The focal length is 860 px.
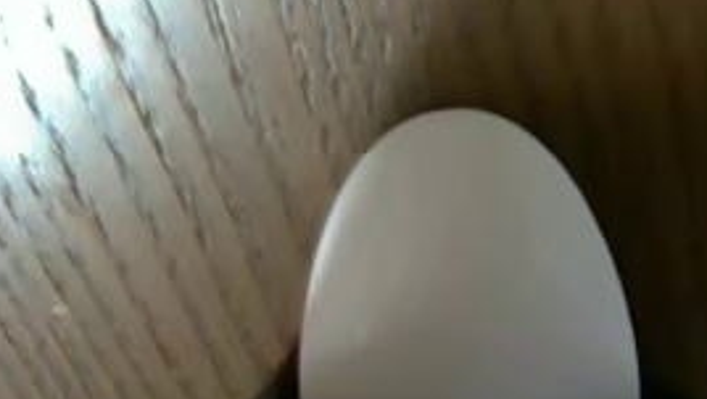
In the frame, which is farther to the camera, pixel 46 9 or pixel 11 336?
pixel 11 336

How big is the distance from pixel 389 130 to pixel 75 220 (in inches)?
1.31

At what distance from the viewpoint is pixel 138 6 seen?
0.252 feet

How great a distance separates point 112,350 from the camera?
98 millimetres

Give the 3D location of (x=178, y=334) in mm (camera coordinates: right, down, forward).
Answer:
(-18, 14, 96)

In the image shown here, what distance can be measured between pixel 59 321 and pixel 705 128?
0.070 meters

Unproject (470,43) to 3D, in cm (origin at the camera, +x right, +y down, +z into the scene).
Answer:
(1.1, -1.4, 7.5)

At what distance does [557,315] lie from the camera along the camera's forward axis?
79 millimetres

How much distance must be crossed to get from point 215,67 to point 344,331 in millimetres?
28

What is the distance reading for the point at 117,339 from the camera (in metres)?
0.097

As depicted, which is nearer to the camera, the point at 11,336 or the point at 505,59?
the point at 505,59

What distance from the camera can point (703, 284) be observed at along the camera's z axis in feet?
0.281

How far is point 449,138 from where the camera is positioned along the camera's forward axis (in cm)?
7.8

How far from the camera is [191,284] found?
0.092 metres

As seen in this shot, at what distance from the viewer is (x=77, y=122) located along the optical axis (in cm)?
8.4

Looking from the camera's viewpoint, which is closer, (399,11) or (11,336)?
(399,11)

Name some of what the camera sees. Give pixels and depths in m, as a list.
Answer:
- spoon (465, 339): 0.081 m

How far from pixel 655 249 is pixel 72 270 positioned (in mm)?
60
